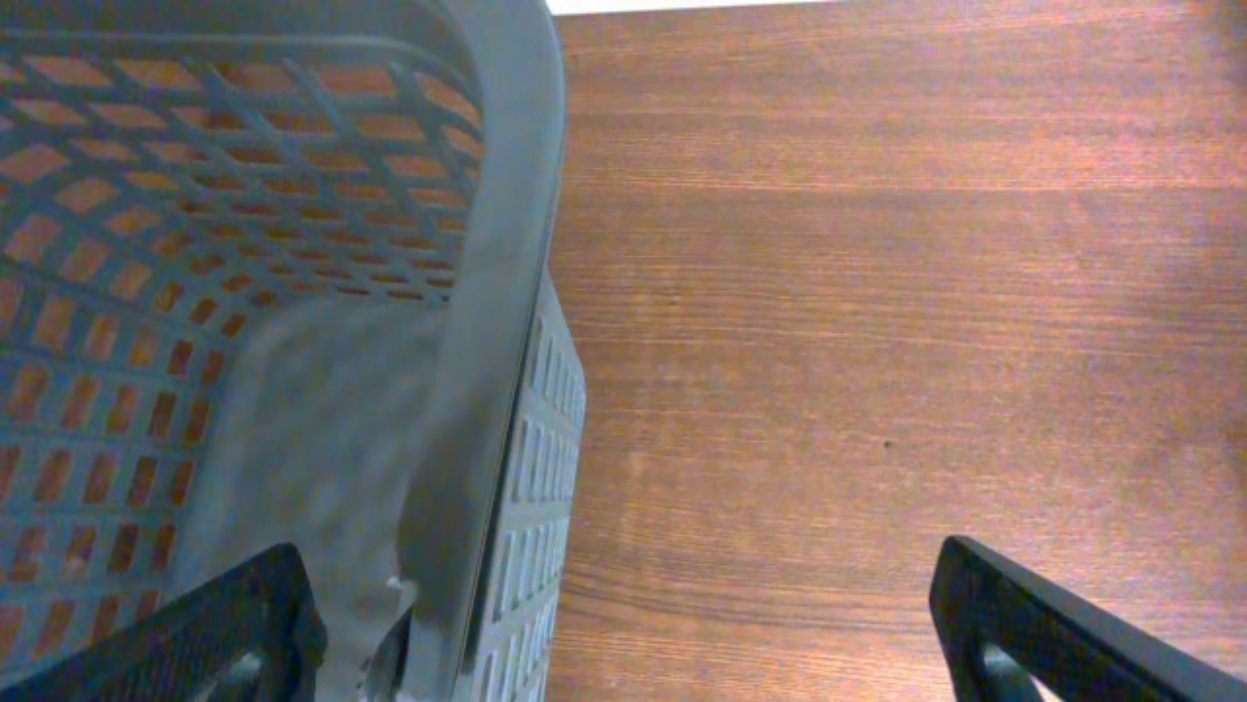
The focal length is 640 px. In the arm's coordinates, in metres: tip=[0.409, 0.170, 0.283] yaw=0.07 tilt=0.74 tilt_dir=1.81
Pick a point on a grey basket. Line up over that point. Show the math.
Grey basket: pixel (495, 293)
Spot straight below the gripper: (702, 540)
Error right in the picture ≈ -0.026 m
Error up in the picture ≈ 0.050 m
Picture right, in the arm's axes = (cos(yaw), sin(yaw)) = (cos(0.07), sin(0.07)) = (0.998, 0.070)
Picture up, in the arm's axes = (-sin(yaw), cos(yaw)) = (-0.070, 0.998)
Move = error right × picture right + error up × picture up = -0.026 × (0.998, 0.070) + 0.050 × (-0.070, 0.998) = (-0.029, 0.048) m
Goal = tip + move = (0.409, 0.170) + (-0.029, 0.048) = (0.380, 0.218) m
Distance to move = √((-0.029)² + 0.048²) = 0.056 m
Lined up already (within 0.02 m)? 0.056 ≥ 0.02, so no
